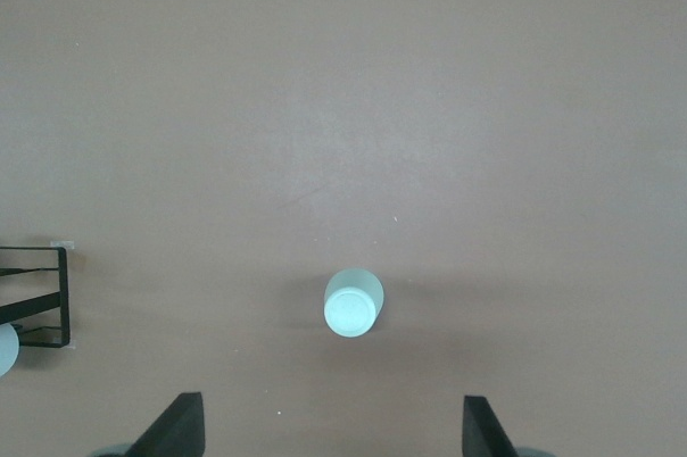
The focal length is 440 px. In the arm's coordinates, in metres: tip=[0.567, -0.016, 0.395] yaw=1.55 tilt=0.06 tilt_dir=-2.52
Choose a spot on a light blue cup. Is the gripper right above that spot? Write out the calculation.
Light blue cup: pixel (355, 292)
Going straight down, the gripper lands at: (366, 273)
Offset right in the picture ≈ -0.011 m
Offset up in the picture ≈ -0.012 m
Picture right, in the arm's axes = (cos(yaw), sin(yaw)) = (cos(1.55), sin(1.55)) = (0.021, 1.000)
Picture up, in the arm's axes = (-sin(yaw), cos(yaw)) = (-1.000, 0.021)
Move = offset right × picture right + offset up × picture up = -0.011 × (0.021, 1.000) + (-0.012) × (-1.000, 0.021) = (0.012, -0.011) m
Target = tip + move = (0.567, -0.016) + (0.012, -0.011) = (0.579, -0.027) m
Length of the move = √(0.012² + (-0.011)²) = 0.016 m
Lined up (within 0.02 m)? 0.016 < 0.02, so yes
